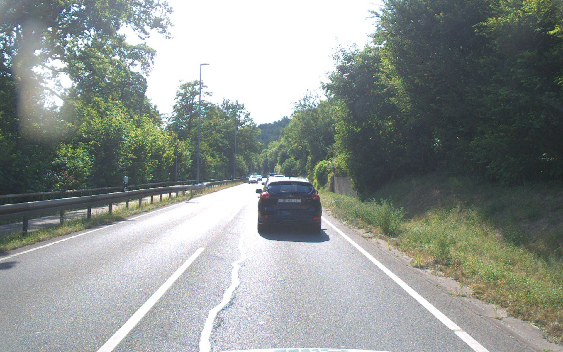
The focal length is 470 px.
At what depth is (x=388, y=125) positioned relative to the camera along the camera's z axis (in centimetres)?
2501

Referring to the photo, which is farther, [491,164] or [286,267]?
[491,164]

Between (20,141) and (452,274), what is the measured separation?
1854 centimetres

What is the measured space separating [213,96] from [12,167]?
53305mm

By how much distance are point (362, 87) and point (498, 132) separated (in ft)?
32.9

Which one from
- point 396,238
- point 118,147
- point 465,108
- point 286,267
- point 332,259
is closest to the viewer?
point 286,267

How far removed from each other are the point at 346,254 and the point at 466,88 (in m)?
6.85

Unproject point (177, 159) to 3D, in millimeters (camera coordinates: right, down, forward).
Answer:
(-9845, -1149, 42935)

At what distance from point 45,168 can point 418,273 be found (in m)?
15.8

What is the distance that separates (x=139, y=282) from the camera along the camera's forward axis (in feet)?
22.0

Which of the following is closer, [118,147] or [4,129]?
[4,129]

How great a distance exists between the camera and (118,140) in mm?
26500

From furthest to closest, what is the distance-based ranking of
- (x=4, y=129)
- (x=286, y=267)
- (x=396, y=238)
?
1. (x=4, y=129)
2. (x=396, y=238)
3. (x=286, y=267)

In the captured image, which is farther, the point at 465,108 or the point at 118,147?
the point at 118,147

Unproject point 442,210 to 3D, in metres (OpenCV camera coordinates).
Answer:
(4.51, 1.02, 13.67)

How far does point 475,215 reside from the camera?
11682 millimetres

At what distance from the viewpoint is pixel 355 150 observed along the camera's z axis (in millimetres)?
24697

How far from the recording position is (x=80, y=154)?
74.0 ft

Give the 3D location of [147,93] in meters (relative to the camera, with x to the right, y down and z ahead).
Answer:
(-14.59, -7.96, 49.72)

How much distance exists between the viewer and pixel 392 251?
32.9 ft

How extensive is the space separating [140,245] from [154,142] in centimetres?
2821

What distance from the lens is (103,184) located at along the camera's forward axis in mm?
26054

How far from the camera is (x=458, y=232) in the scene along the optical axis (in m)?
10.8
